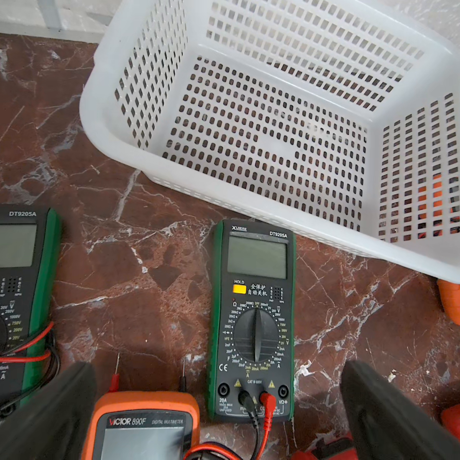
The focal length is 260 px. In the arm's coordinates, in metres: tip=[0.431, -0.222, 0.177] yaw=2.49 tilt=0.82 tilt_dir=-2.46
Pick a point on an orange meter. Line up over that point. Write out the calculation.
Orange meter: at (143, 425)
Going straight down, the gripper lands at: (177, 341)
Gap right in the image ~ -0.026 m
Gap up in the image ~ -0.050 m
Image right, in the arm's axes = (cos(yaw), sin(yaw)) = (cos(2.49), sin(2.49)) = (-0.795, 0.606)
Image up, in the arm's axes = (-sin(yaw), cos(yaw)) = (-0.606, -0.795)
Move = gap right * image right + gap up * image up = -0.026 * (-0.795, 0.606) + (-0.050) * (-0.606, -0.795) = (0.051, 0.024) m
New position = tip + move = (0.431, -0.222) + (0.051, 0.024) = (0.482, -0.198) m
Distance to move = sqrt(0.051**2 + 0.024**2) = 0.056 m
Lined up before the move (within 0.02 m)? 0.056 >= 0.02, so no
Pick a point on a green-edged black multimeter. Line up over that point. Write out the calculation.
Green-edged black multimeter: at (251, 345)
Going straight down, the gripper lands at: (177, 341)
Gap right in the image ~ 0.064 m
Gap up in the image ~ -0.004 m
Image right, in the arm's axes = (cos(yaw), sin(yaw)) = (cos(2.49), sin(2.49)) = (-0.795, 0.606)
Image up, in the arm's axes = (-sin(yaw), cos(yaw)) = (-0.606, -0.795)
Move = gap right * image right + gap up * image up = 0.064 * (-0.795, 0.606) + (-0.004) * (-0.606, -0.795) = (-0.048, 0.042) m
New position = tip + move = (0.431, -0.222) + (-0.048, 0.042) = (0.383, -0.180) m
Distance to move = sqrt((-0.048)**2 + 0.042**2) = 0.064 m
Lined up before the move (within 0.02 m)? 0.064 >= 0.02, so no
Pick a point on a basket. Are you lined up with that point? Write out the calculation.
Basket: at (297, 110)
Going straight down, the gripper lands at: (177, 341)
Gap right in the image ~ 0.150 m
Gap up in the image ~ 0.270 m
Image right, in the arm's axes = (cos(yaw), sin(yaw)) = (cos(2.49), sin(2.49)) = (-0.795, 0.606)
Image up, in the arm's axes = (-sin(yaw), cos(yaw)) = (-0.606, -0.795)
Move = gap right * image right + gap up * image up = 0.150 * (-0.795, 0.606) + 0.270 * (-0.606, -0.795) = (-0.283, -0.124) m
New position = tip + move = (0.431, -0.222) + (-0.283, -0.124) = (0.148, -0.346) m
Distance to move = sqrt((-0.283)**2 + (-0.124)**2) = 0.309 m
Lined up (within 0.02 m)? 0.309 >= 0.02, so no
